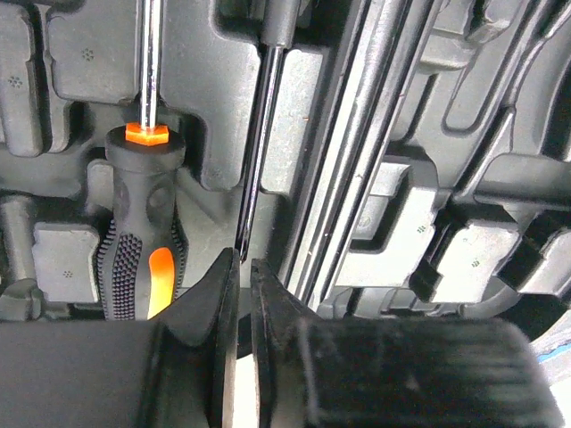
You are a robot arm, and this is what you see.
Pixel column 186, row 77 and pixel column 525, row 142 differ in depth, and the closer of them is pixel column 186, row 77.
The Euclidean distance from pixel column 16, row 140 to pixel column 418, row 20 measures 12.2cm.
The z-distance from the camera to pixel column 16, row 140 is 10.7cm.
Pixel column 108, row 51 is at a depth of 10.2cm.
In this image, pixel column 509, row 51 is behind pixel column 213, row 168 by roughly 2.1cm.
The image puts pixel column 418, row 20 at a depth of 11.2cm.
